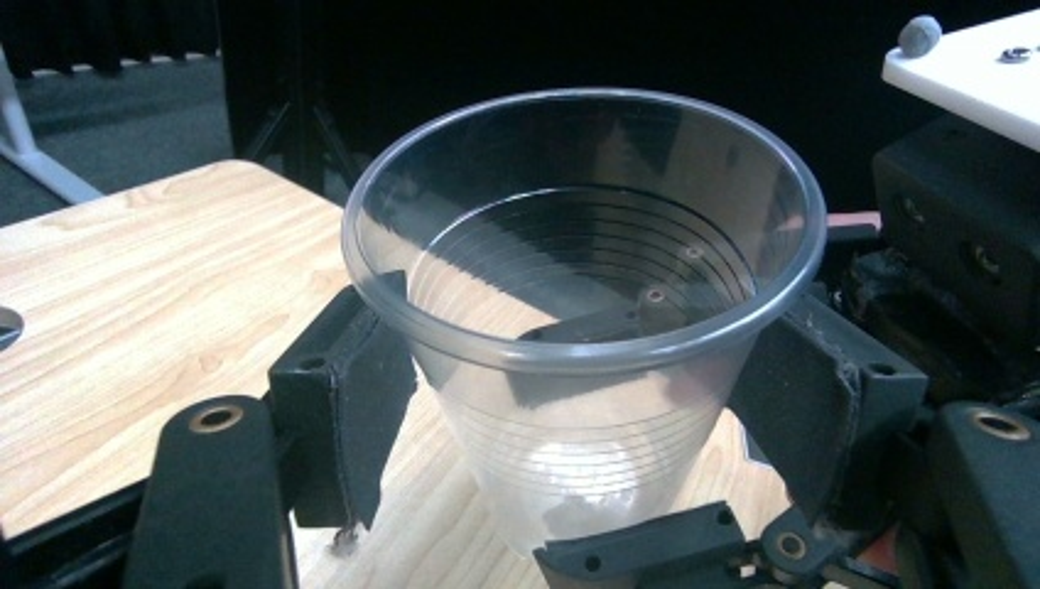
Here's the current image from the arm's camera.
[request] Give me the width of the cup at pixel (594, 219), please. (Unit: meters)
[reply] about 0.068 m
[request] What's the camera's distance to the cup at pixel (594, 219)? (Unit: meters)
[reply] about 0.138 m
